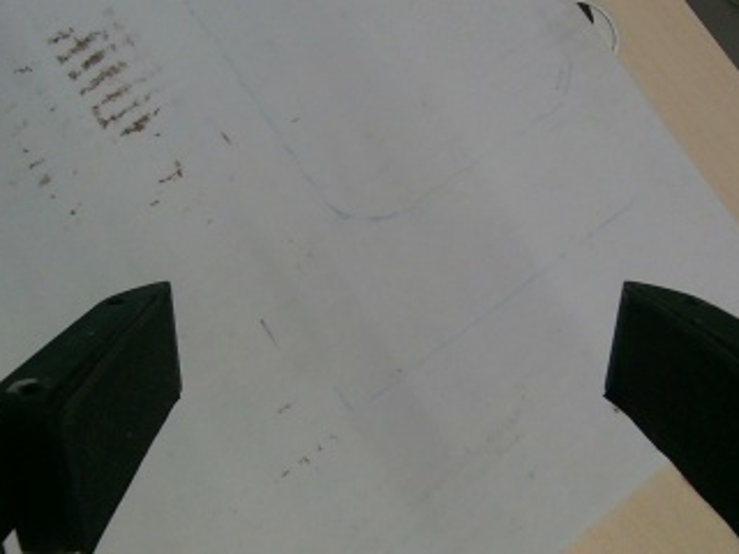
(1) What's the depth of the bare stained sheet at (342, 231) in this frame?
A: 43.4 centimeters
B: 27.7 centimeters
Solution: B: 27.7 centimeters
(2) Is it more than 50 centimeters from the camera to the spot at (419, 35)?
A: Yes
B: No
Solution: B: No
(3) Camera-to-spot at (169, 158) range?
A: 219.6 centimeters
B: 26.5 centimeters
C: 108.6 centimeters
D: 53.7 centimeters
Solution: B: 26.5 centimeters
(4) The spot at (292, 88) further away than the spot at (17, 317)?
A: Yes
B: No
Solution: A: Yes
(5) Are the camera and the spot at (338, 222) less than 44 centimeters apart?
A: No
B: Yes
Solution: B: Yes
(6) Work out how far the bare stained sheet at (342, 231) is from the spot at (590, 400).
A: 17.0 centimeters
B: 8.8 centimeters
Solution: A: 17.0 centimeters
(7) Is the spot at (590, 400) more than 70 centimeters from where the picture was taken?
A: No
B: Yes
Solution: A: No
